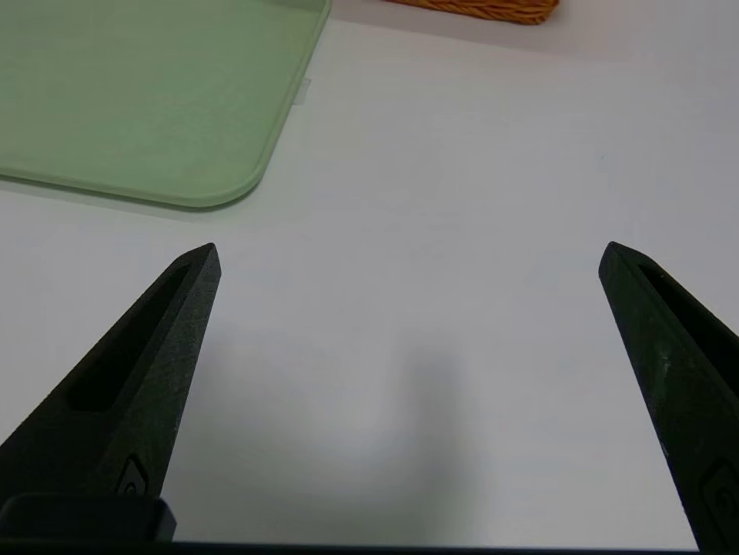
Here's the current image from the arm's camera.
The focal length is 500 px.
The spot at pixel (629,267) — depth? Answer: Its depth is about 0.107 meters.
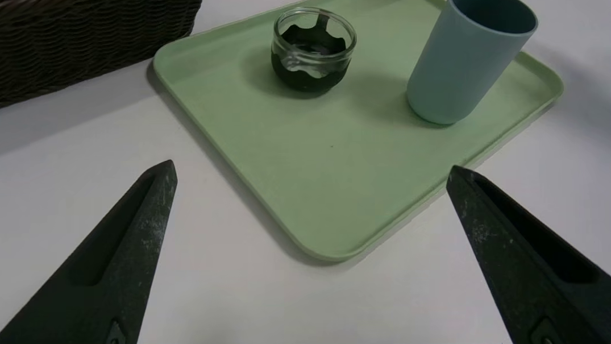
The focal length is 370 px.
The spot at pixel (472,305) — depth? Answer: Its depth is about 0.260 meters.
